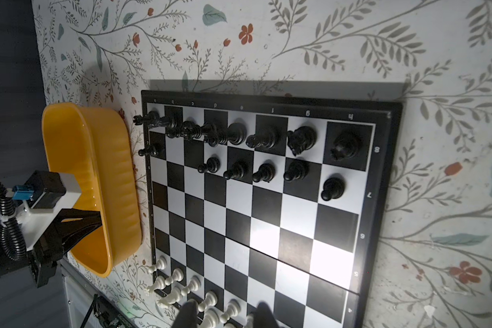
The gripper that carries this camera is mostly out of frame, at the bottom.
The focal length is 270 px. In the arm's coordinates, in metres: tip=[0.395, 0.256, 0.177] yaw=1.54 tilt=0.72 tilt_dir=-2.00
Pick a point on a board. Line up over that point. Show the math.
Board: pixel (277, 246)
Spot straight below the gripper: (341, 201)
Gap right in the image ≈ -0.054 m
Gap up in the image ≈ -0.054 m
Image right, in the arm's axes = (cos(yaw), sin(yaw)) = (cos(1.54), sin(1.54)) = (0.031, 1.000)
Image up, in the arm's axes = (-sin(yaw), cos(yaw)) = (-1.000, 0.031)
Move = gap right × image right + gap up × image up = -0.054 × (0.031, 1.000) + (-0.054) × (-1.000, 0.031) = (0.052, -0.056) m
Goal = tip + move = (0.395, 0.256) + (0.052, -0.056) = (0.447, 0.200) m
Length of the move = √(0.052² + (-0.056)²) = 0.076 m
Lined up already (within 0.02 m)? 0.076 ≥ 0.02, so no
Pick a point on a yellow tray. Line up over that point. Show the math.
Yellow tray: pixel (108, 184)
Spot straight below the gripper: (341, 201)
Gap right in the image ≈ -0.292 m
Gap up in the image ≈ -0.028 m, after correcting for the viewing angle (in raw pixels, the point is above the landing spot)
Image right, in the arm's axes = (cos(yaw), sin(yaw)) = (cos(1.54), sin(1.54)) = (0.031, 1.000)
Image up, in the arm's axes = (-sin(yaw), cos(yaw)) = (-1.000, 0.031)
Move = gap right × image right + gap up × image up = -0.292 × (0.031, 1.000) + (-0.028) × (-1.000, 0.031) = (0.019, -0.293) m
Goal = tip + move = (0.395, 0.256) + (0.019, -0.293) = (0.414, -0.037) m
Length of the move = √(0.019² + (-0.293)²) = 0.294 m
Lined up already (within 0.02 m)? 0.294 ≥ 0.02, so no
